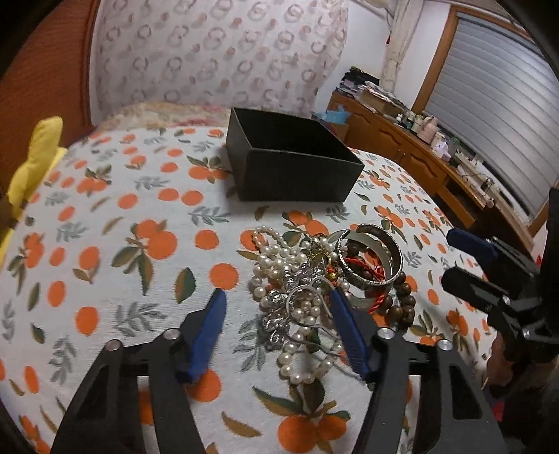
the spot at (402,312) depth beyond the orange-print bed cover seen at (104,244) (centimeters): 2.3
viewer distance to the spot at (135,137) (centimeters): 24.1
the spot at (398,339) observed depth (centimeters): 6.8
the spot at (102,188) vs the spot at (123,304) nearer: spot at (123,304)
